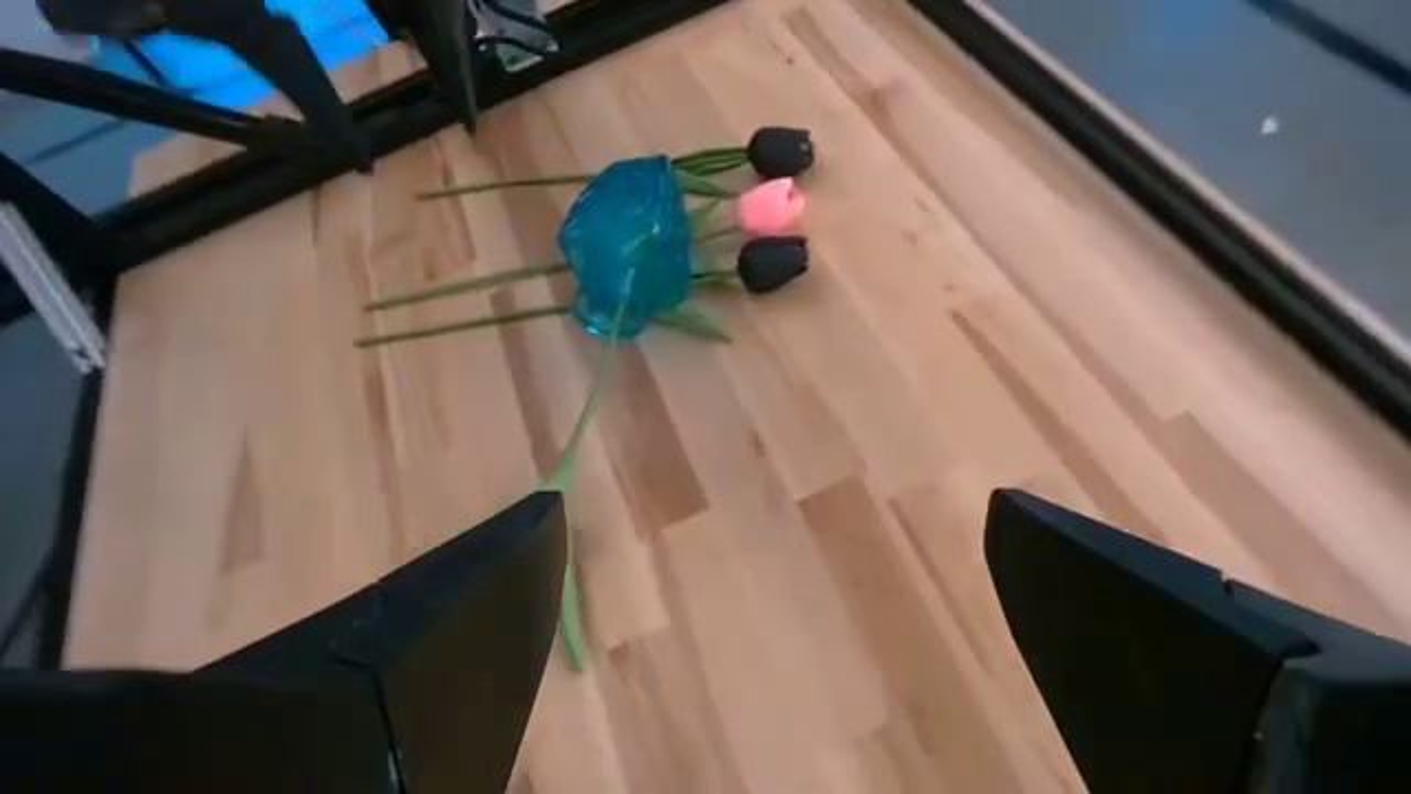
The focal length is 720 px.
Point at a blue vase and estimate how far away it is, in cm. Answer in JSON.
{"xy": [625, 232], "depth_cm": 42.3}
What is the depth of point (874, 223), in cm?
48.6
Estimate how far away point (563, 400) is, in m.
0.46
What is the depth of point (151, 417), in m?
0.54
